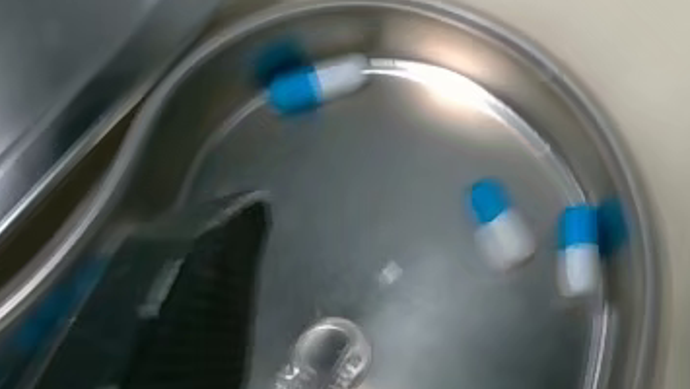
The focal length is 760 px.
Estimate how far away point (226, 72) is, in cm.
16.6
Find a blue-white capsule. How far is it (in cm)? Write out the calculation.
Location: (504, 236)
Endpoints: (476, 183), (517, 264)
Size in pixels = sqrt((517 - 476)^2 + (264 - 183)^2) = 91 px
Actual size: about 2.0 cm
Depth = focal length * actual size / size in pixels = 760 * 2.0 / 91 = 16.7 cm
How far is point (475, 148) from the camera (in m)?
0.169
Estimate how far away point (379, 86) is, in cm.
17.5
